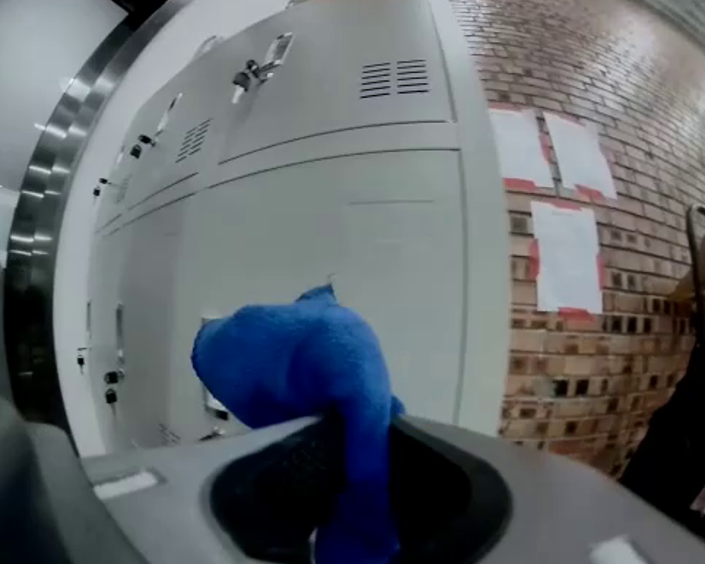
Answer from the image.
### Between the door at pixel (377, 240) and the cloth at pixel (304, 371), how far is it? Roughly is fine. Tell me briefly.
Roughly 4 inches.

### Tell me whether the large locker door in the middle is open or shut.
The large locker door in the middle is shut.

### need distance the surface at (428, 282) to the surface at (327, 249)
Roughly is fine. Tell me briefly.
About 3 inches.

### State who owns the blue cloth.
Can't tell from the photo.

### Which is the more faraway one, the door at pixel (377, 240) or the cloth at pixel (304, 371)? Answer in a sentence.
I think the door.

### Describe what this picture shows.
A wide-angle view shows a gripper holding a blue cloth in front of pale grey lockers with keys in their locks, beside a brick wall with papers taped to it.

